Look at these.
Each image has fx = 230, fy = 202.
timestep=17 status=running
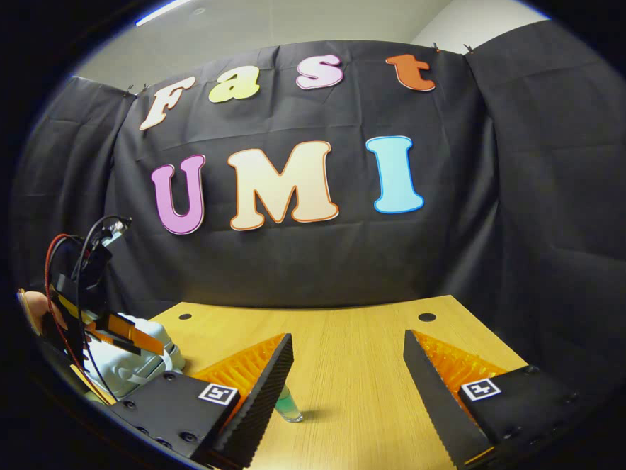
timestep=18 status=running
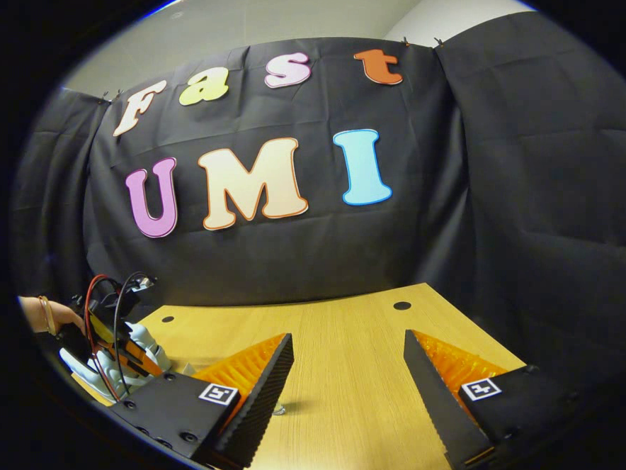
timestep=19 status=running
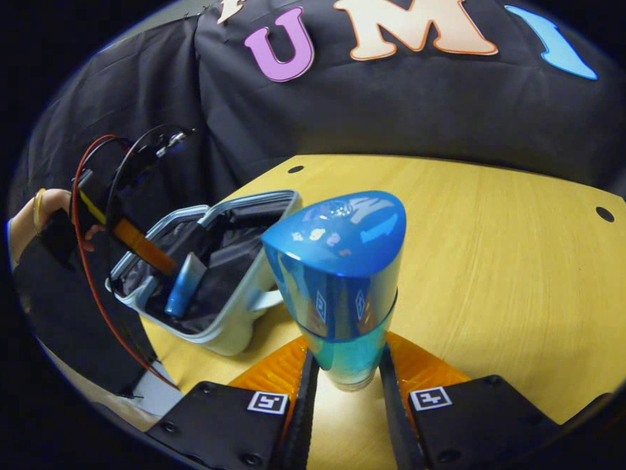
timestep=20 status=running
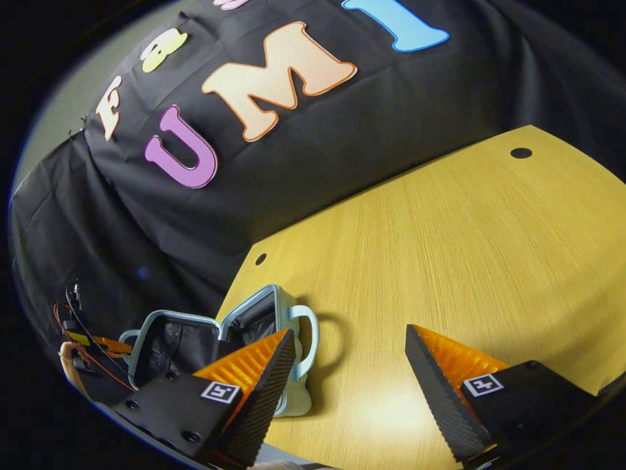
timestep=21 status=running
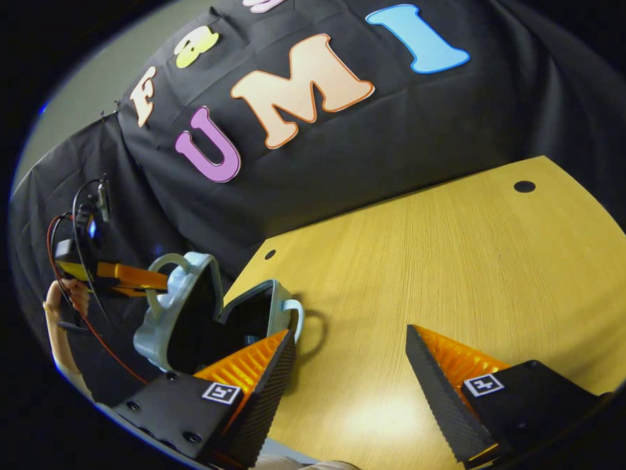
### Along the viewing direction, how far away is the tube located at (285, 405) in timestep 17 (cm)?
The camera sees the tube located at (285, 405) in timestep 17 at a depth of 24.4cm.

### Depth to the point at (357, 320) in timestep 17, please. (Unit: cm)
The z-distance from the camera to the point at (357, 320) in timestep 17 is 63.8cm.

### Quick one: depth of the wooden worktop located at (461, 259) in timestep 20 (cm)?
The camera sees the wooden worktop located at (461, 259) in timestep 20 at a depth of 30.9cm.

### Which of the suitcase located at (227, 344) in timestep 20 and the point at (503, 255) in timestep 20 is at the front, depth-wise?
For the suitcase located at (227, 344) in timestep 20 versus the point at (503, 255) in timestep 20, closer to the camera is the point at (503, 255) in timestep 20.

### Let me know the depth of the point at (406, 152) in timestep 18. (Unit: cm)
The distance between the lens and the point at (406, 152) in timestep 18 is 74.1cm.

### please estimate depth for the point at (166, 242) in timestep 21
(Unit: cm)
In camera coordinates, the point at (166, 242) in timestep 21 has a depth of 97.8cm.

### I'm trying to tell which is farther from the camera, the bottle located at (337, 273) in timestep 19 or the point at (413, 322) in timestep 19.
In terms of distance to the camera, between the bottle located at (337, 273) in timestep 19 and the point at (413, 322) in timestep 19 the larger belongs to the point at (413, 322) in timestep 19.

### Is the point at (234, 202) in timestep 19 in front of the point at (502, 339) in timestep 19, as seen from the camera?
no

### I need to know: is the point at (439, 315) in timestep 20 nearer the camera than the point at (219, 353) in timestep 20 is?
yes

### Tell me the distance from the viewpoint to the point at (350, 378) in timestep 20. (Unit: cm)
Seen from the camera, the point at (350, 378) in timestep 20 lies at a depth of 27.8cm.

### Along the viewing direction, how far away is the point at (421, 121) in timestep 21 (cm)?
The z-distance from the camera to the point at (421, 121) in timestep 21 is 47.9cm.

